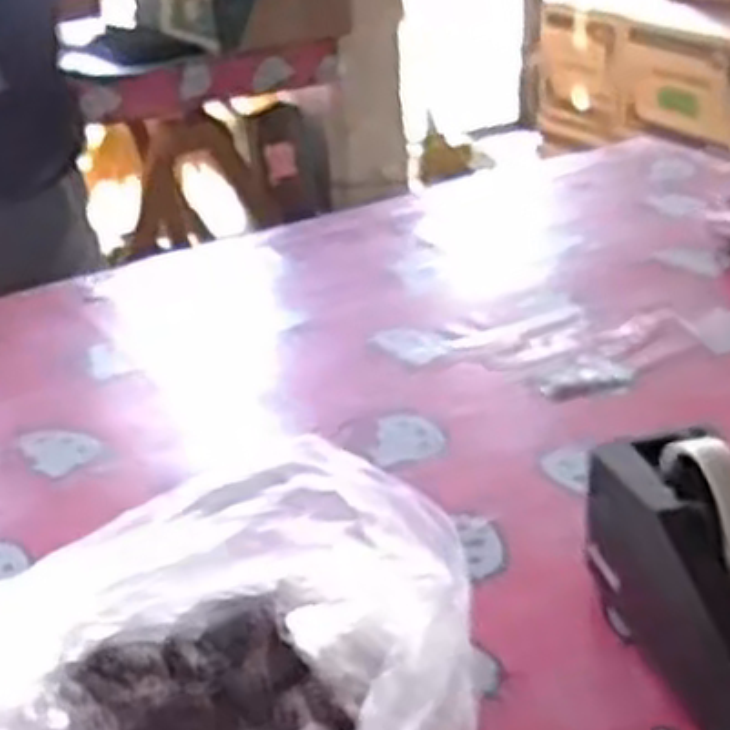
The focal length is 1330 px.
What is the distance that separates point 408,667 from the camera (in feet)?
2.081

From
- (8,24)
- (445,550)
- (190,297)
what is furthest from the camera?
(8,24)

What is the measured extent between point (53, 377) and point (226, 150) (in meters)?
1.269

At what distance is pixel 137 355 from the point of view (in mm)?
1150

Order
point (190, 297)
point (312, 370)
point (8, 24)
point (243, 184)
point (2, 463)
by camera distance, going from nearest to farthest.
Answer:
1. point (2, 463)
2. point (312, 370)
3. point (190, 297)
4. point (8, 24)
5. point (243, 184)

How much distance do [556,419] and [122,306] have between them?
453mm

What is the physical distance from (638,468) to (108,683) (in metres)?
0.319

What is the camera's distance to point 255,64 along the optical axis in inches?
88.26

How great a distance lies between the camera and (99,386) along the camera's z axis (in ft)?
3.610

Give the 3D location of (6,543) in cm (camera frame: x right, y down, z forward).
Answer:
(-24.1, 12.0, 87.5)

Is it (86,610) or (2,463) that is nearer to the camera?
(86,610)

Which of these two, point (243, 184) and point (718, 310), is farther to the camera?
point (243, 184)

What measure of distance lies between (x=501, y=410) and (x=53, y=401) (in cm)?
36.8

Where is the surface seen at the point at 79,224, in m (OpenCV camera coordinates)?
(-0.437, -0.214, 2.006)

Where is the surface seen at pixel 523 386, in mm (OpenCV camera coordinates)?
(125, 18, 1065)

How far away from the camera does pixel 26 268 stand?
1.980 metres

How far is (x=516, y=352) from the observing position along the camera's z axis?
3.642 ft

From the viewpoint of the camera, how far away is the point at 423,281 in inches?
48.66

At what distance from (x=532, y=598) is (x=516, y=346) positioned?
13.81 inches

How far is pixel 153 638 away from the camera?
0.750m

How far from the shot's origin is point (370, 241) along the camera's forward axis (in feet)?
4.446

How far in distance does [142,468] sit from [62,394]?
17.0 centimetres
